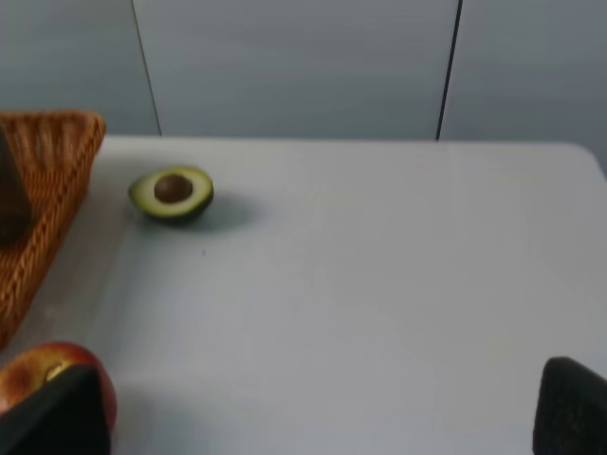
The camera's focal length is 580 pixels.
> Is the apple at pixel column 36, row 372 positioned less than 190 mm from the arm's fingertips?
A. Yes
B. No
B
